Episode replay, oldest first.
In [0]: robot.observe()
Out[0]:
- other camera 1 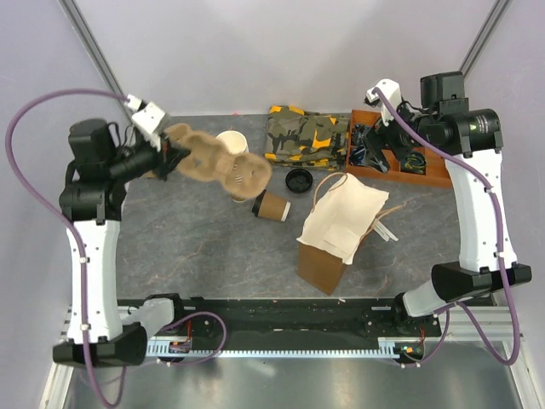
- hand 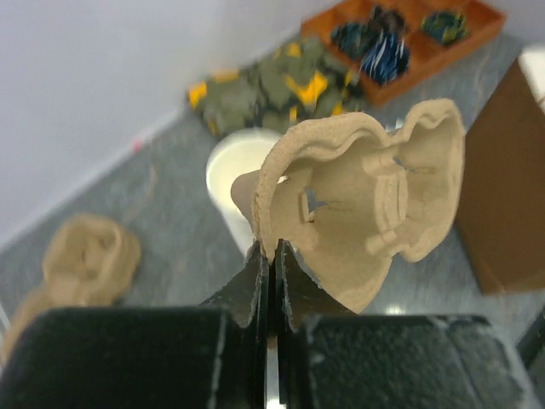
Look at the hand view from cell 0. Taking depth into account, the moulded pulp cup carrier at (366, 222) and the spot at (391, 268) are 0.376 metres apart.
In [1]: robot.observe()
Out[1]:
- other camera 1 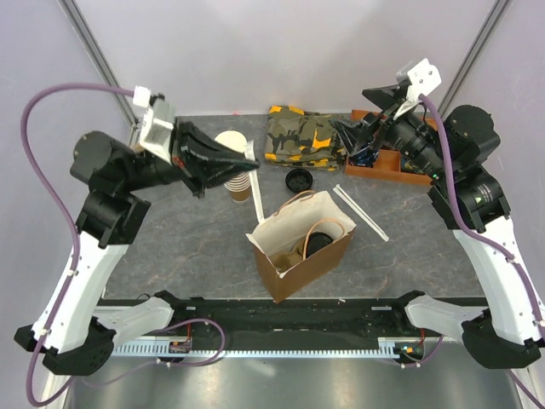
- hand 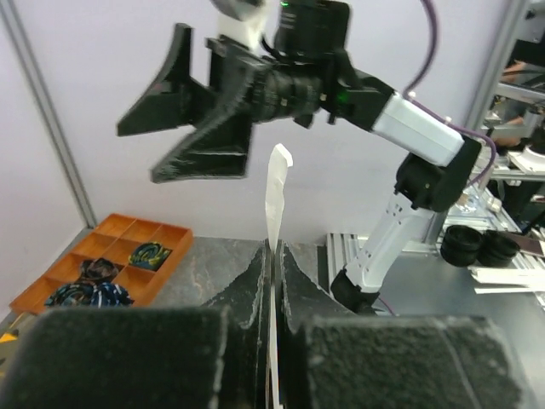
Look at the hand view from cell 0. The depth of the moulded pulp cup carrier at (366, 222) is 0.187 metres.
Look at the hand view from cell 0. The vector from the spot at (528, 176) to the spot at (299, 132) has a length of 0.349 metres.
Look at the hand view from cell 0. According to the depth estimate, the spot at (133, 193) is 0.629 metres from the camera.
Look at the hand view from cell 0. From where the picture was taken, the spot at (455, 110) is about 0.223 metres away.
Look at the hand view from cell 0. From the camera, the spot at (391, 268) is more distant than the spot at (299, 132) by 0.402 metres.
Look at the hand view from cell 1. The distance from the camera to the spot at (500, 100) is 0.960 metres.
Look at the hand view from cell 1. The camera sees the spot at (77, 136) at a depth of 0.870 metres.
